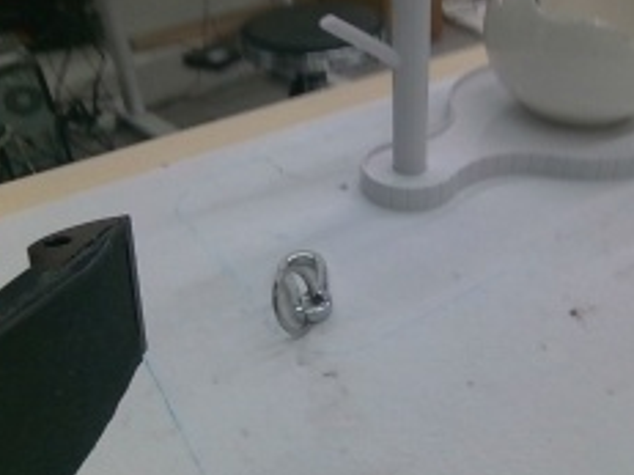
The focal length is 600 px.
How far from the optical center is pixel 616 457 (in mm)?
209

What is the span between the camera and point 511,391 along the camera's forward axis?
0.774 feet

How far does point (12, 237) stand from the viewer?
346 millimetres

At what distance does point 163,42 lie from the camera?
195.6 centimetres

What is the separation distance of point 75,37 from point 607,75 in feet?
7.870

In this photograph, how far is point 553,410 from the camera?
22.7cm

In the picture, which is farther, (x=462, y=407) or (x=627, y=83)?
(x=627, y=83)

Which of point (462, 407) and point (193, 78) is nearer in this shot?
point (462, 407)

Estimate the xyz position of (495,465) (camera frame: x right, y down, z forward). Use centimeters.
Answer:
(6.4, 8.1, 21.1)

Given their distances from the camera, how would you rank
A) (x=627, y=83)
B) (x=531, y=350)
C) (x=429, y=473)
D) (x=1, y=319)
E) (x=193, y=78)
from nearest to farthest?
(x=1, y=319) → (x=429, y=473) → (x=531, y=350) → (x=627, y=83) → (x=193, y=78)

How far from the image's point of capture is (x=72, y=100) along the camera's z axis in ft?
6.391

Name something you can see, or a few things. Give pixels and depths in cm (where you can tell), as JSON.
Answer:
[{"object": "white stand", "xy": [410, 31], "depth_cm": 29.6}, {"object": "small metal ring", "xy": [306, 292]}]

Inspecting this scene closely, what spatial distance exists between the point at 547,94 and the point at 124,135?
161.2 centimetres

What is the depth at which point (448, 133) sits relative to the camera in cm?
39.1

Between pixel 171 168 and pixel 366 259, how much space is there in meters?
0.161

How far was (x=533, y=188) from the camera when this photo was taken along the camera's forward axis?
354 millimetres

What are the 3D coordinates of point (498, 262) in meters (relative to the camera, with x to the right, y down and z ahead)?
(0.093, 0.013, 0.300)

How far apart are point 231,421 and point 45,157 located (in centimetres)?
149.7
